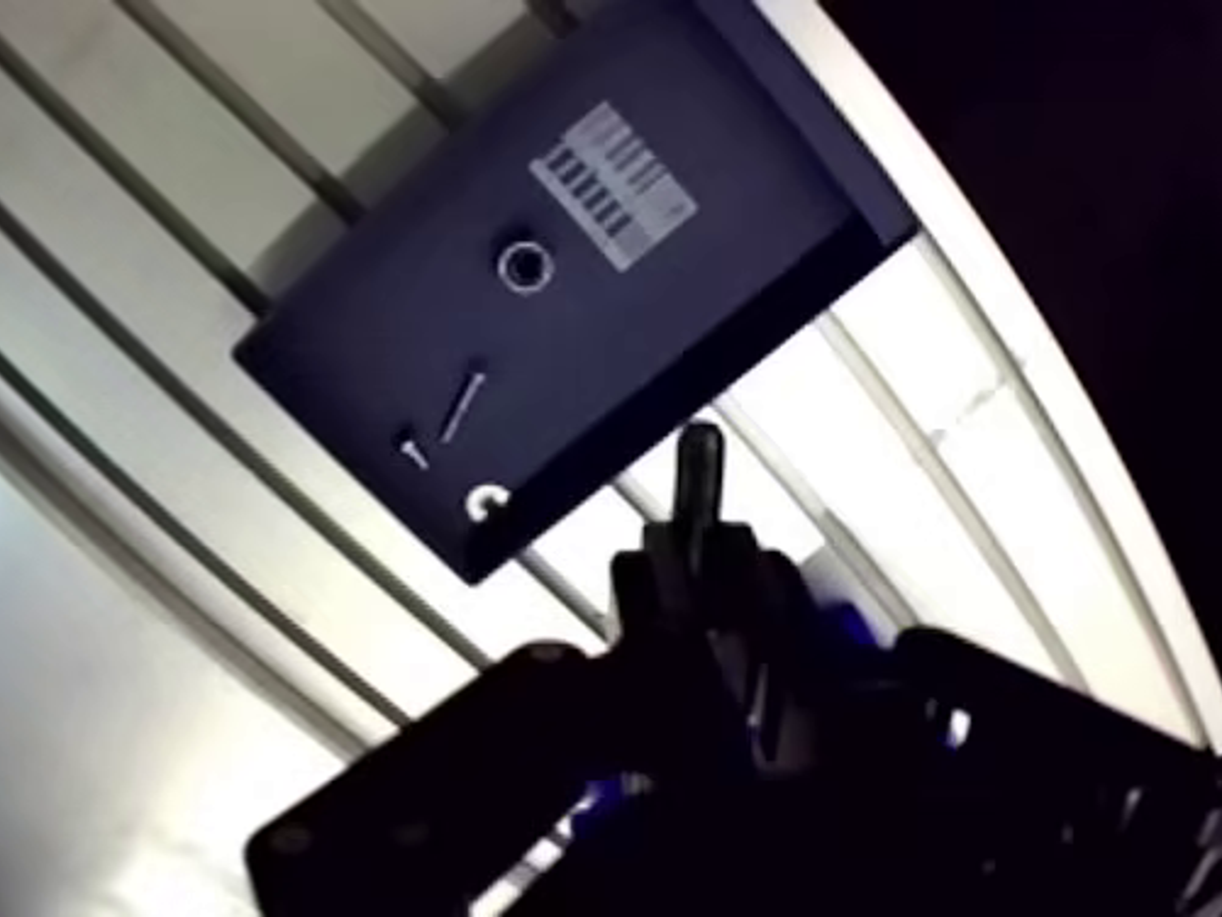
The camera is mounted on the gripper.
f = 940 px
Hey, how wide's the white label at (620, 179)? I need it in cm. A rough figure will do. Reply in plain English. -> The real-world width of the white label at (620, 179) is close to 5 cm.
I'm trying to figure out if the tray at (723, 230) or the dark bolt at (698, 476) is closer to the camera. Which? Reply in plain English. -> Of the tray at (723, 230) and the dark bolt at (698, 476), the lower depth value goes to the dark bolt.
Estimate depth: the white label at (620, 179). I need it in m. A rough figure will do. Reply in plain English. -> The distance from the camera to the white label at (620, 179) is 0.31 m.
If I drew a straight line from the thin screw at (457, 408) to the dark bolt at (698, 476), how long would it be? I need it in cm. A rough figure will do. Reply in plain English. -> Between the thin screw at (457, 408) and the dark bolt at (698, 476), the distance is 18 cm.
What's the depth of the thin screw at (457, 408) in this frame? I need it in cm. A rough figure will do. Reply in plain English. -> The depth of the thin screw at (457, 408) is 34 cm.
